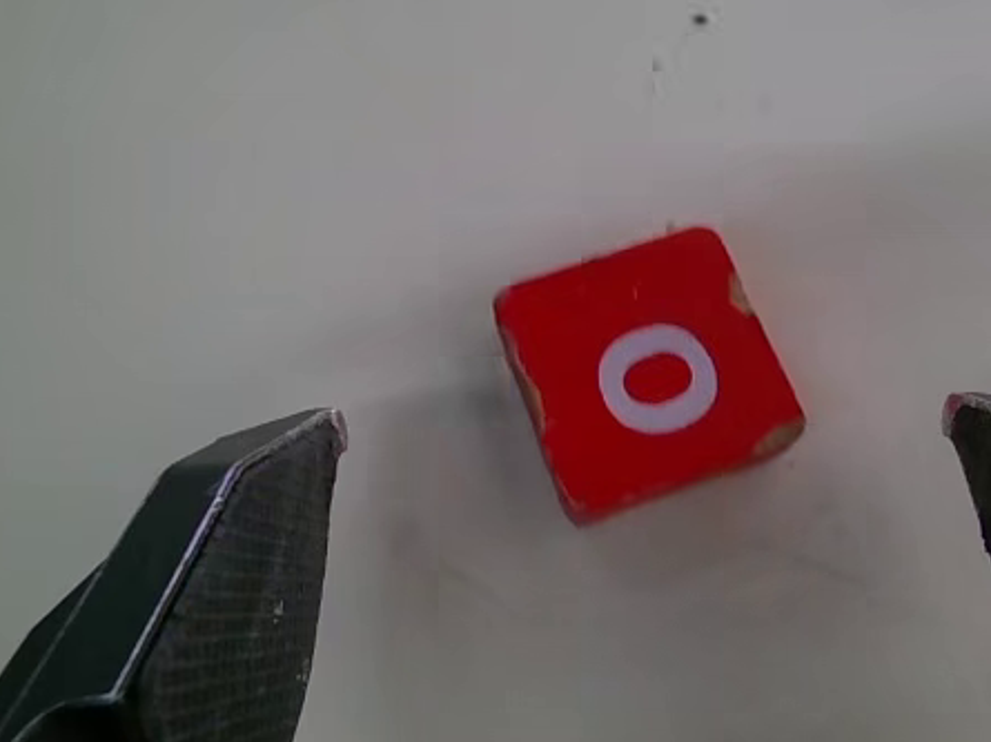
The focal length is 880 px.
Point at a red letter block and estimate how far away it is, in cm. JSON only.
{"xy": [642, 359], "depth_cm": 10.7}
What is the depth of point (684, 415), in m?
0.105
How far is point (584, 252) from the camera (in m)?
0.124
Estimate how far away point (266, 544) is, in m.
0.077
